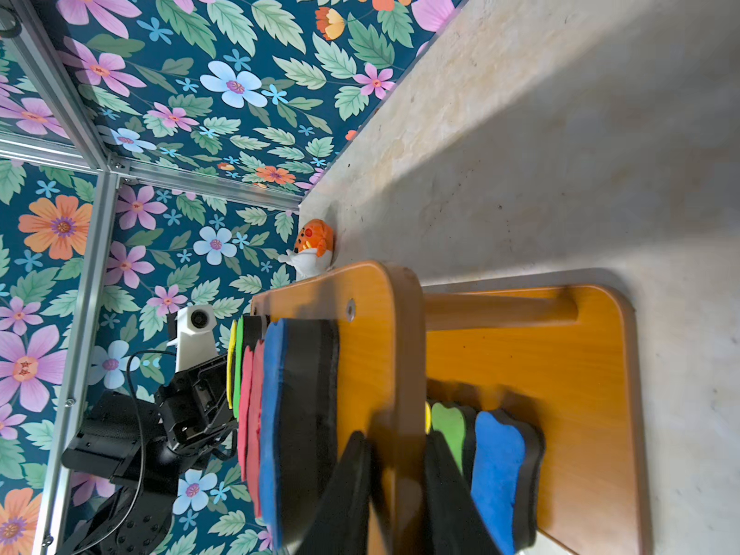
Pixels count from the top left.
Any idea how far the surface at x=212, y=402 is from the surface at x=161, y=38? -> It's about 42.1 cm.
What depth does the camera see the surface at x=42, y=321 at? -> Somewhere near 64.5 cm.
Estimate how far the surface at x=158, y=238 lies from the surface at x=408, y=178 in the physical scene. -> About 65.6 cm.
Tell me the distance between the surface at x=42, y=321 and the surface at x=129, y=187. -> My estimate is 29.7 cm.
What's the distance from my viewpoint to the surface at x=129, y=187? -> Approximately 72.5 cm.
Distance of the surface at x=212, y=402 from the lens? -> It's 32.5 cm away.
